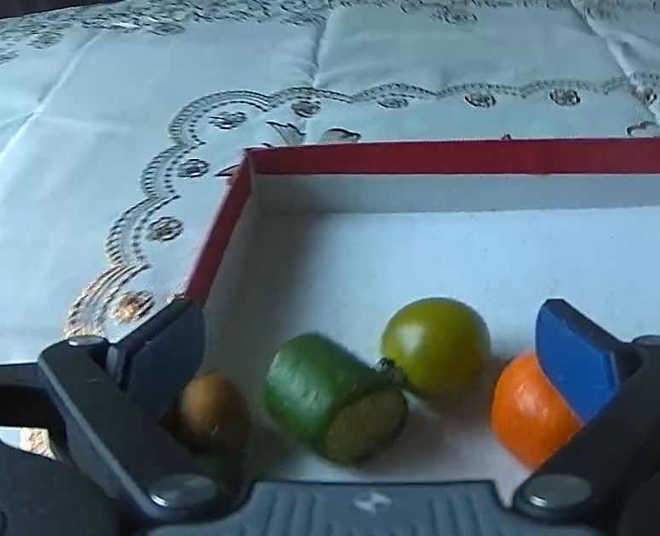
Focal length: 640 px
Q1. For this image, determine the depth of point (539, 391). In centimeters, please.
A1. That's 17.2 centimeters.

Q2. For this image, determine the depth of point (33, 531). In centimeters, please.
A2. That's 5.8 centimeters.

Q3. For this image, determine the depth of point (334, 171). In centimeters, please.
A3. That's 28.1 centimeters.

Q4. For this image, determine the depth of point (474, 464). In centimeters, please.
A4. That's 19.4 centimeters.

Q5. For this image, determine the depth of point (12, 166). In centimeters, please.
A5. That's 35.8 centimeters.

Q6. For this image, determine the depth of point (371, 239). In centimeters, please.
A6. That's 27.7 centimeters.

